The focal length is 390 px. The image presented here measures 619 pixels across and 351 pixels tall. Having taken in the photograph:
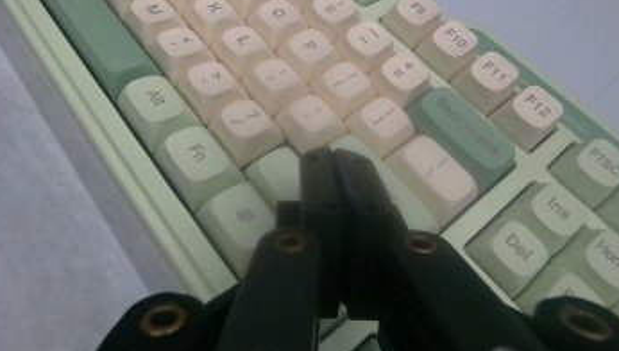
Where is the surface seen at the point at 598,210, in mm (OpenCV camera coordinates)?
(93, 11, 127)

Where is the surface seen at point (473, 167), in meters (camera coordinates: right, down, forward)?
(0.051, -0.003, 0.123)

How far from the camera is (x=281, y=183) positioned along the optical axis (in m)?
0.100

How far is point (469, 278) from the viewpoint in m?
0.063

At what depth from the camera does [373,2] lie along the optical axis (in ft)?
0.527

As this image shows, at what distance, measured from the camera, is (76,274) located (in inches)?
4.47

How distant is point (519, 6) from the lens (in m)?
0.239

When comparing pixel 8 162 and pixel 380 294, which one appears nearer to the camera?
pixel 380 294

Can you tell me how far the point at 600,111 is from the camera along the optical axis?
7.99 inches

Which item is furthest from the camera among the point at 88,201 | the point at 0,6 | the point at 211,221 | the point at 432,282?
the point at 0,6

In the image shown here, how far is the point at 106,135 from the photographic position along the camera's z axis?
117 mm

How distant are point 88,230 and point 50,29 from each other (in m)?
0.072

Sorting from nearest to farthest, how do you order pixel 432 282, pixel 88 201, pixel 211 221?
pixel 432 282
pixel 211 221
pixel 88 201

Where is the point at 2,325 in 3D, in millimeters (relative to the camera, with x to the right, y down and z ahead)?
(-84, 41, 104)

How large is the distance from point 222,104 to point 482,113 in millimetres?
91

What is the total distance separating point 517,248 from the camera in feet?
0.367

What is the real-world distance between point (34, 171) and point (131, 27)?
0.193ft

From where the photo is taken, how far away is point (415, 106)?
13.2 cm

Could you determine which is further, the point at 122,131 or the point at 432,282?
the point at 122,131

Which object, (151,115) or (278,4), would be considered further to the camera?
(278,4)

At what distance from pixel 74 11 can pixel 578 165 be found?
17.4 cm

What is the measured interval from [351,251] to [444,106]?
7.6cm
